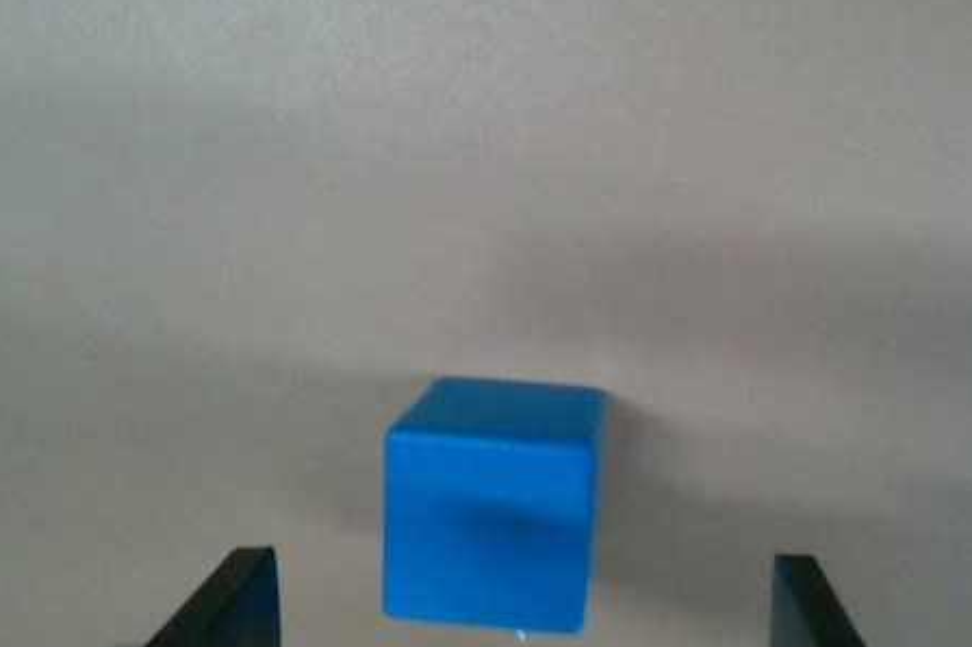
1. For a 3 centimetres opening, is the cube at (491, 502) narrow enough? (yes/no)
No
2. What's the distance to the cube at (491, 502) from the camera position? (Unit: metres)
0.202 metres
